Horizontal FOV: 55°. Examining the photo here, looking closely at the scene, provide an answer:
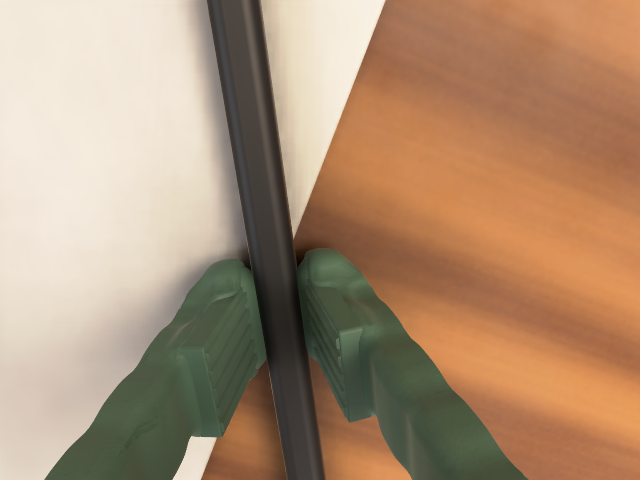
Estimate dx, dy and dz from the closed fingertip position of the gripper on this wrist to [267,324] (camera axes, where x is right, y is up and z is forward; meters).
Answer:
(-0.003, -0.004, -0.010)

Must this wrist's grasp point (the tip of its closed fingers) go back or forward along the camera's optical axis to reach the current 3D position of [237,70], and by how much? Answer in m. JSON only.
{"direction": "back", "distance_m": 0.036}

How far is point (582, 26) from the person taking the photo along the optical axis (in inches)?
6.00

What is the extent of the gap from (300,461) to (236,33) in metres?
0.123

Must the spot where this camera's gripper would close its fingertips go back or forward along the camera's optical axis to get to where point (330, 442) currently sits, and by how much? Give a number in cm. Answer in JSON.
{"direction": "forward", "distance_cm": 2.4}

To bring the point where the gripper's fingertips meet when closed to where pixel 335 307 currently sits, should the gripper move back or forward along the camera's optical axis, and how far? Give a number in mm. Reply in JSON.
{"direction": "back", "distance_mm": 31}

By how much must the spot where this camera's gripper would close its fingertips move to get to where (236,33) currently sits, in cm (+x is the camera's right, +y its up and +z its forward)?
(-0.8, 6.5, -3.9)

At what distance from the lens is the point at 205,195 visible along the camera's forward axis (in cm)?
16.3

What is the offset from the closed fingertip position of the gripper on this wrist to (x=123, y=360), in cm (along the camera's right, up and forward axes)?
(-4.8, -1.7, 0.6)

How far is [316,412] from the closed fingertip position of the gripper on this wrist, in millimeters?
35

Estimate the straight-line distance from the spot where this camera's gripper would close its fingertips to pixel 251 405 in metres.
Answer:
0.039

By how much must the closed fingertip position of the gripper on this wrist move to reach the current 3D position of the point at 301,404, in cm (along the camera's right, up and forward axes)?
(0.6, -2.9, 0.0)

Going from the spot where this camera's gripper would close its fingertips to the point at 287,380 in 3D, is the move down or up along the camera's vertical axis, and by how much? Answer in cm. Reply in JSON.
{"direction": "down", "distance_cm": 2.1}

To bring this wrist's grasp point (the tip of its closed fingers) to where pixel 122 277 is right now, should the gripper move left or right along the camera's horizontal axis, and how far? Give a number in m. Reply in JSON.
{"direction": "left", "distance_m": 0.045}

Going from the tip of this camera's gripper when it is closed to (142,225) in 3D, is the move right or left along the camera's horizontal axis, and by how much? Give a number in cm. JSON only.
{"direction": "left", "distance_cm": 3.7}

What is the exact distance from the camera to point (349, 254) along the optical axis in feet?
0.571

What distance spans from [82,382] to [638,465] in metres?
0.185

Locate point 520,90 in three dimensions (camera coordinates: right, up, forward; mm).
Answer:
(52, 39, 158)

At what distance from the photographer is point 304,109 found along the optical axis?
0.155 metres

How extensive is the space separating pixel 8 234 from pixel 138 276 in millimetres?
36
